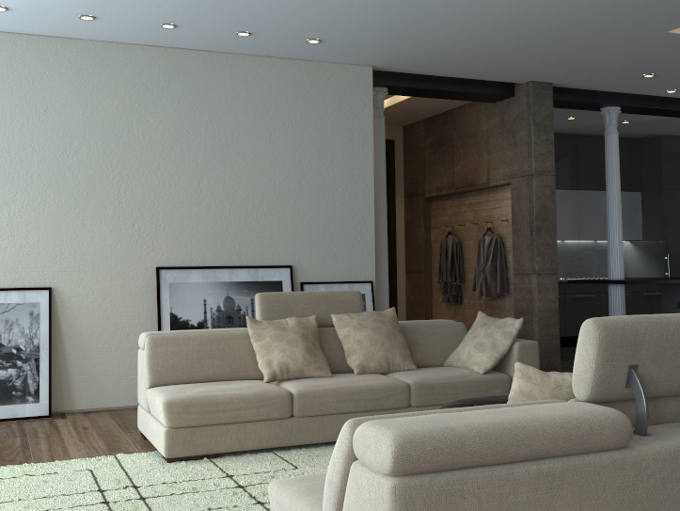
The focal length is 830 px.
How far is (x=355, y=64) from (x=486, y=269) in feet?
9.40

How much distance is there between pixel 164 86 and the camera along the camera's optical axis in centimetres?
701

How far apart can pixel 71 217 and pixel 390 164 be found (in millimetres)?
5243

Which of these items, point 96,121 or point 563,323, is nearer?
point 96,121

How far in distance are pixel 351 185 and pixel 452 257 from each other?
9.00 feet

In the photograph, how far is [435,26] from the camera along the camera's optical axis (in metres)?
6.48

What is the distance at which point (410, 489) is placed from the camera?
2073mm

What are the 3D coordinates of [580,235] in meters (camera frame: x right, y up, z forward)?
(3.46, 0.28, 11.91)

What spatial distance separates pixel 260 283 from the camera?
726cm

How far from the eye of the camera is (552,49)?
719 cm

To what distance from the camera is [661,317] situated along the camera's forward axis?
262 centimetres

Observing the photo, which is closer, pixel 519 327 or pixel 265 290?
pixel 519 327

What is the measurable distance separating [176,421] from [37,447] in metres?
1.18

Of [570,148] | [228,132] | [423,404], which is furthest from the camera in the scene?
[570,148]

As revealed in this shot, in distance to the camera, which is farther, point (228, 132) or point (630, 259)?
point (630, 259)

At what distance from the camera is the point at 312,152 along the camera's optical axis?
7509mm

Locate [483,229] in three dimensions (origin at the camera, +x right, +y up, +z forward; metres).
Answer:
(1.64, 0.30, 9.49)

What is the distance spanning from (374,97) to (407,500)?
6.54 metres

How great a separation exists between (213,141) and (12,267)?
1909mm

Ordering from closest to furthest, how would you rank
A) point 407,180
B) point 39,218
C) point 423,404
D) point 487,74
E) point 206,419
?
point 206,419 < point 423,404 < point 39,218 < point 487,74 < point 407,180

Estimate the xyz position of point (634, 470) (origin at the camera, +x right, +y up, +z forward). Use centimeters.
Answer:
(82, -60, 233)

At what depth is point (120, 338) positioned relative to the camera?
6851 mm

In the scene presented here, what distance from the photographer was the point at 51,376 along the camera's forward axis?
652 cm
